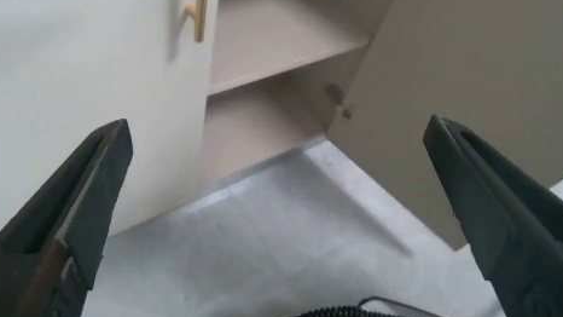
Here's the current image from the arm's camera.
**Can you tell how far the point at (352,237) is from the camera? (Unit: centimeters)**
98.4 cm.

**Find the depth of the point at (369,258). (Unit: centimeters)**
97.1 cm.

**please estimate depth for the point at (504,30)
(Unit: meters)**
0.602 m.

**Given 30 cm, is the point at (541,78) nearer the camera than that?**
No.

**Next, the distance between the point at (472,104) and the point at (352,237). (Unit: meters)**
0.440 m.

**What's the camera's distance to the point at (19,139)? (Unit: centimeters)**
41.7 cm.

